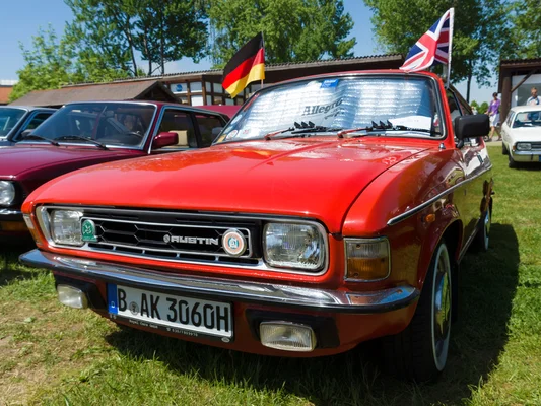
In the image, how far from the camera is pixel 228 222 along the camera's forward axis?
170cm

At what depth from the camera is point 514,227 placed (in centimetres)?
511

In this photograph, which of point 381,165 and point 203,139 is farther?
point 203,139

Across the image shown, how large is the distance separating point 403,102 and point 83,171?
6.19ft

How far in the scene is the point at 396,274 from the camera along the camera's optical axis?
161cm

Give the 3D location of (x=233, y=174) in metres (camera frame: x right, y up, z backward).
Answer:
(-0.15, 0.12, -1.87)

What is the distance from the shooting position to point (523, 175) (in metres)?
9.31

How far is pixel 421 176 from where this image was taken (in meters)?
1.86

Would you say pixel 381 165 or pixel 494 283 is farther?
pixel 494 283

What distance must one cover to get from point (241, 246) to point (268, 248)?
0.11 meters

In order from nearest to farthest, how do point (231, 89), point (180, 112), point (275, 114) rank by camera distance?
point (275, 114), point (180, 112), point (231, 89)

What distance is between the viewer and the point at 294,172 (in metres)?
1.82

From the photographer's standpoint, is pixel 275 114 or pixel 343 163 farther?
pixel 275 114

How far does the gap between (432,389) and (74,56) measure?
39223 millimetres

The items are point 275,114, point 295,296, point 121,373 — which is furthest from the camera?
point 275,114

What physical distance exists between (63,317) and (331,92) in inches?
89.2

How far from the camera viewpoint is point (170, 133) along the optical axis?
4434mm

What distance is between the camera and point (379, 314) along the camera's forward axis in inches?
61.9

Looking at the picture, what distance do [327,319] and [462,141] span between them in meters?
1.71

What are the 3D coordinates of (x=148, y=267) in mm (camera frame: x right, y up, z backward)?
(-507, -269, -1895)

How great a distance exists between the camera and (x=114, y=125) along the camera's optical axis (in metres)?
4.56

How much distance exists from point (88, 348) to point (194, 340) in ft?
3.19

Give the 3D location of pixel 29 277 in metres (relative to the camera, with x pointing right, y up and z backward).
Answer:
(-1.89, -0.59, -3.60)
